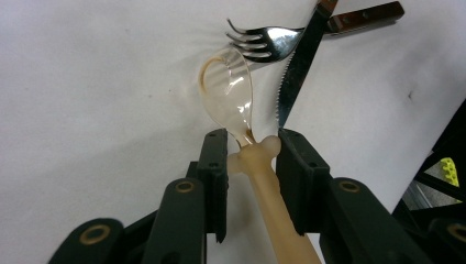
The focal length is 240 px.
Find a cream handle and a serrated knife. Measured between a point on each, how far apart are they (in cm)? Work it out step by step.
Cream handle: at (293, 249), depth ≈ 8.2 cm
Serrated knife: at (298, 66), depth ≈ 15.0 cm
Offset in the image plane ≈ 8.4 cm
Depth offset = 15.0 - 8.2 = 6.8 cm
Distance = √(offset in the image plane² + depth offset²) = √(8.4² + 6.8²) = 10.8 cm
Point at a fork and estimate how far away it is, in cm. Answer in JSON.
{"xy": [266, 44], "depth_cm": 15.2}
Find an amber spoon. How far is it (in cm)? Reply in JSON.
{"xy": [225, 85], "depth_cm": 10.5}
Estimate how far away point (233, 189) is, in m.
0.12
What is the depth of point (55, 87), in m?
0.10
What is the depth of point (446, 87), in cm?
23.5
